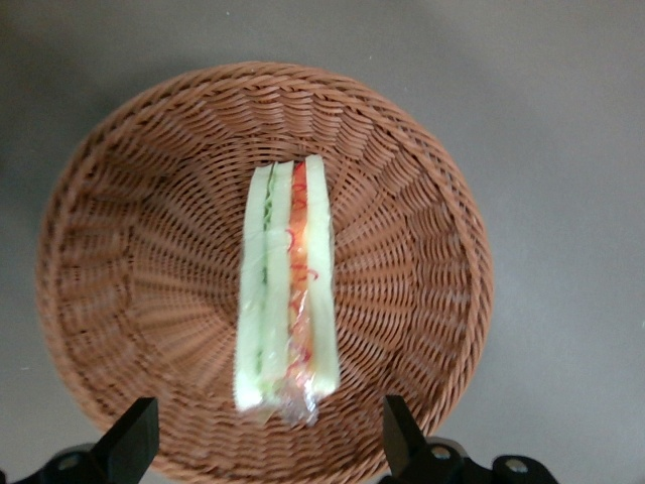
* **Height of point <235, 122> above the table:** 0.026 m
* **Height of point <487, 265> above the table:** 0.058 m
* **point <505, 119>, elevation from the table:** 0.000 m
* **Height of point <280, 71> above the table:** 0.056 m
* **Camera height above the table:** 0.299 m
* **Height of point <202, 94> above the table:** 0.051 m
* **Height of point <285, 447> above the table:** 0.031 m
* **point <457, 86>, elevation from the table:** 0.000 m
